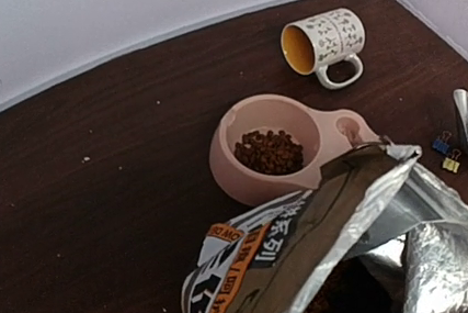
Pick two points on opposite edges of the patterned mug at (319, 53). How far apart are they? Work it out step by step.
Real span ≈ 13.4 cm
Endpoints: (288, 63), (364, 41)
Span in pixels = sqrt((364 - 288)^2 + (63 - 41)^2) = 79 px
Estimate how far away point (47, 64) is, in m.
0.526
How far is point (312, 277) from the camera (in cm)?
12.2
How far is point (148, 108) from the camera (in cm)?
53.1
